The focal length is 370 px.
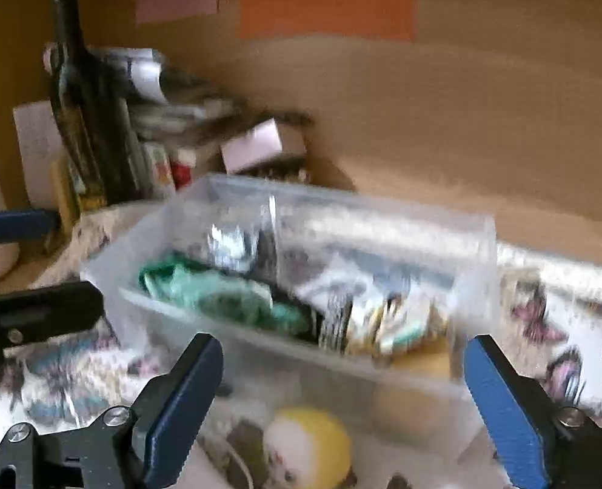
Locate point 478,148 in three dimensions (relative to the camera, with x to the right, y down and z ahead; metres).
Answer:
(0.189, -0.104, 0.360)

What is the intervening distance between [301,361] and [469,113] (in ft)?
1.03

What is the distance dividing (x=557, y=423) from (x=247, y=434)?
0.592 ft

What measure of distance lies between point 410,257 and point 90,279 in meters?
0.27

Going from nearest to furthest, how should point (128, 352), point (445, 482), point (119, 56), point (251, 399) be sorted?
point (445, 482) < point (251, 399) < point (128, 352) < point (119, 56)

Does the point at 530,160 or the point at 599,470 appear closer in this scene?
the point at 599,470

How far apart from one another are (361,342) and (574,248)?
32.9cm

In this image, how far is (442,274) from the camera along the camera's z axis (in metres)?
0.32

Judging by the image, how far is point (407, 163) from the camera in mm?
402

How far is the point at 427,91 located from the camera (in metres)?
0.35

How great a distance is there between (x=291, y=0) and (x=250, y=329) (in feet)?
1.18

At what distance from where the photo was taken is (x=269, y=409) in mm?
215

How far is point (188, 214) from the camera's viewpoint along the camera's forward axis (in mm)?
323

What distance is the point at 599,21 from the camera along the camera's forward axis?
0.23m

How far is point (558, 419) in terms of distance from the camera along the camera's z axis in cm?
6.3

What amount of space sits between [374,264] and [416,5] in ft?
0.87

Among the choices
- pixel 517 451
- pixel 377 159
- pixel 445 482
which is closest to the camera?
pixel 517 451

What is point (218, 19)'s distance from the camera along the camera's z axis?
398 millimetres

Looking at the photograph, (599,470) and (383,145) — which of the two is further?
(383,145)

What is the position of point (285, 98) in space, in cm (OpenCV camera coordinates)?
(-2.1, -17.3, 42.2)

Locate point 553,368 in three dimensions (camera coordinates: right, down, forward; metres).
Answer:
(0.179, 0.091, 0.213)

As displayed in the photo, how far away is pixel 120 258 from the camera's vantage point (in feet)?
0.82

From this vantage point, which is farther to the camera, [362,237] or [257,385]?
[362,237]
